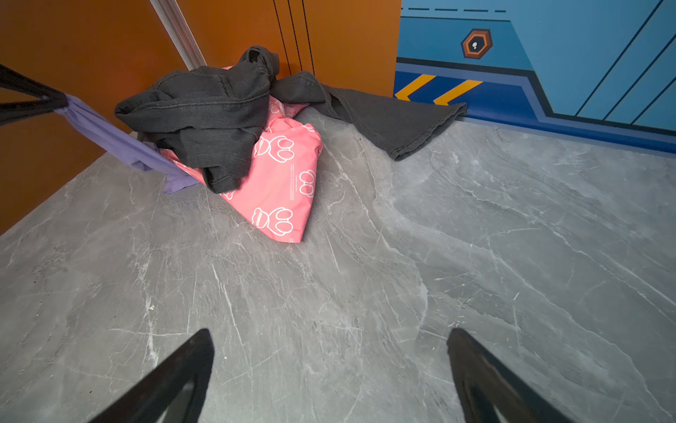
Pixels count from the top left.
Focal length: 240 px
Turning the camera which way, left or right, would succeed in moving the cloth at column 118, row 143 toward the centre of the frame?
Left.
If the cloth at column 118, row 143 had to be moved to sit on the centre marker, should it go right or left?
Right.
